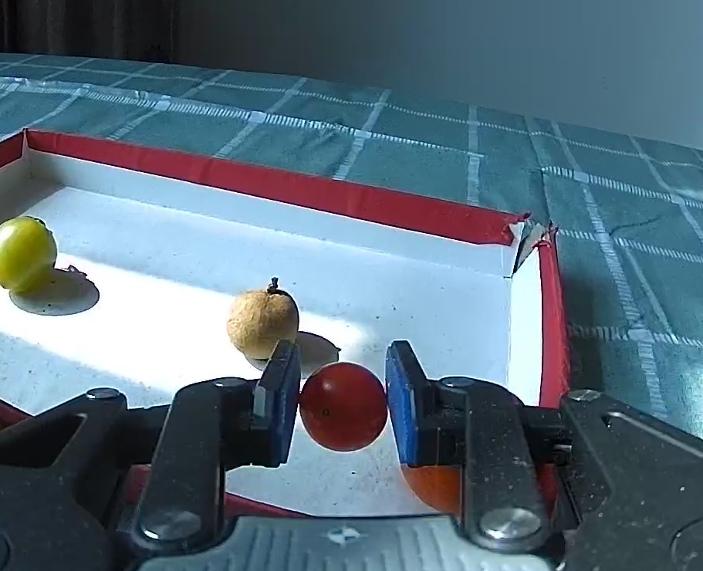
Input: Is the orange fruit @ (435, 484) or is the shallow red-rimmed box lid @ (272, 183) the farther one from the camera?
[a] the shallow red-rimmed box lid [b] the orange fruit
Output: a
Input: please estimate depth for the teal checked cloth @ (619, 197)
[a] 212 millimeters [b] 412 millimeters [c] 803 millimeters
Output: b
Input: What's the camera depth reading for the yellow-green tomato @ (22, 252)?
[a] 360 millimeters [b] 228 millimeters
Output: b
